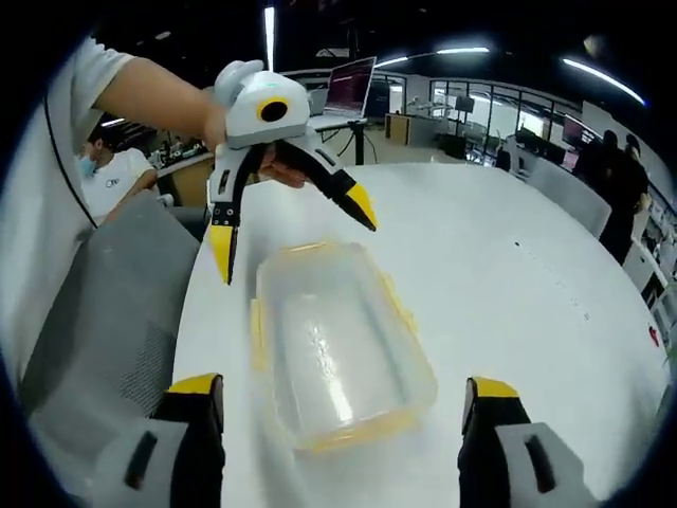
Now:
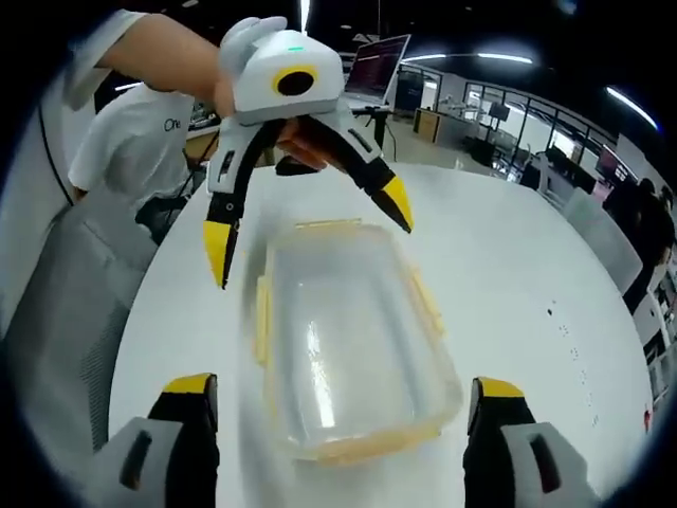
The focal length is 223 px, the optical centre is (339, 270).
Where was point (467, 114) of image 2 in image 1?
[434, 112]
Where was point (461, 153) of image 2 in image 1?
[435, 151]
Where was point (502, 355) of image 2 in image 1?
[484, 269]
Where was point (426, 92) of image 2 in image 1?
[393, 97]
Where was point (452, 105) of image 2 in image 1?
[419, 105]
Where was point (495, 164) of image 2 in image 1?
[469, 156]
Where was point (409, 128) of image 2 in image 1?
[382, 134]
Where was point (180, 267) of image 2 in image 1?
hidden
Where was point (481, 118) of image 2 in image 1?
[449, 113]
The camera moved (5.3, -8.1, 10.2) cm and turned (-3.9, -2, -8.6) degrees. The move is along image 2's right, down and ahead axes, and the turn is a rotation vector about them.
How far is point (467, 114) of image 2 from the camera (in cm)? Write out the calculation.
Same point in image 1: (434, 112)
Lens distortion: too large to triangulate
Depth by eye ≈ 349.5 cm
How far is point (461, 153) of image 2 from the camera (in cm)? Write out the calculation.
Same point in image 1: (435, 151)
Lens distortion: too large to triangulate
Depth by eye ≈ 365.6 cm
